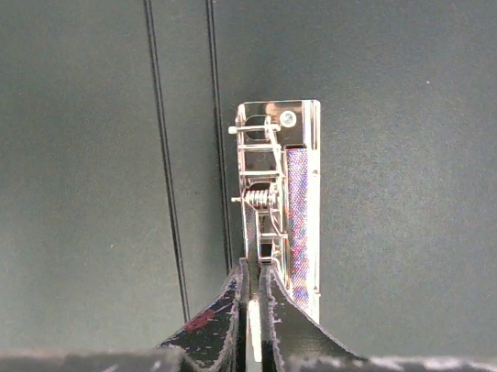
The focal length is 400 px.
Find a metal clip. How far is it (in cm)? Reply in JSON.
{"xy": [276, 126], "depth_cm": 12.9}
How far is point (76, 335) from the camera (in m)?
0.17
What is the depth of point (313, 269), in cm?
14.7
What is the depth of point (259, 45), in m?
0.13
